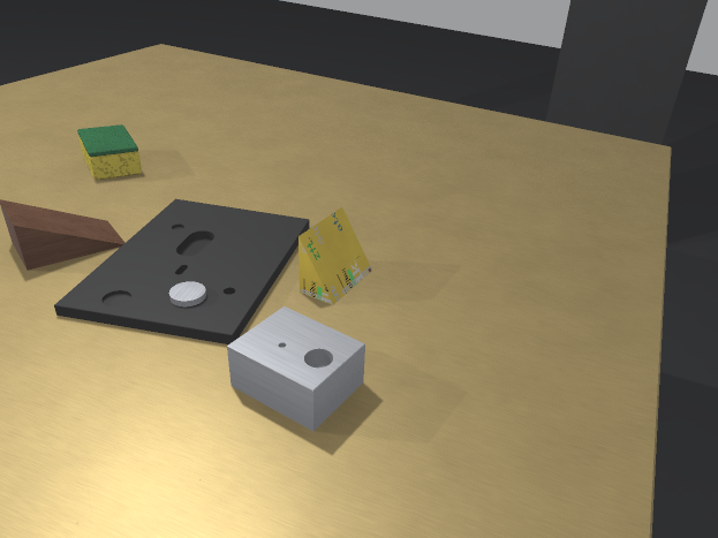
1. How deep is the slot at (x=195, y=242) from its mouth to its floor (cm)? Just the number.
0.9
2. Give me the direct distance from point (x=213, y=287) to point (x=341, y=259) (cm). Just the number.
12.4
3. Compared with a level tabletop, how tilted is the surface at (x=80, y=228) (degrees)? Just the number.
28
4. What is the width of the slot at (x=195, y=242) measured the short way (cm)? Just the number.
2.7
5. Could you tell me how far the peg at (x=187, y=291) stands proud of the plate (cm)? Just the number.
0.6
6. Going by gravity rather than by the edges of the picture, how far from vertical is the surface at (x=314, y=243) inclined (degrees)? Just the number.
32
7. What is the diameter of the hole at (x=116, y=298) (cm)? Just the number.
2.5
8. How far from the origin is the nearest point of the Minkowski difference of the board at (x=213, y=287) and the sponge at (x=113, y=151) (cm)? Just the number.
10.8
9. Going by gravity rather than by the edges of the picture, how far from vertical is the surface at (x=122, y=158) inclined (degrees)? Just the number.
1
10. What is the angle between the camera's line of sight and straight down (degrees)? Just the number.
57
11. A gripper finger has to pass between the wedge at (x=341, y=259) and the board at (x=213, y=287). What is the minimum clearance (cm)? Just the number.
2.9
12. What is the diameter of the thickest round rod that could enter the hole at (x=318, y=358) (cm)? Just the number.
2.2
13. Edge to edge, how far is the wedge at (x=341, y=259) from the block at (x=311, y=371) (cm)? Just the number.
7.1
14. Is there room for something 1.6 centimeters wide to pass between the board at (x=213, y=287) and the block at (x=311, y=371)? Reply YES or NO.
YES.
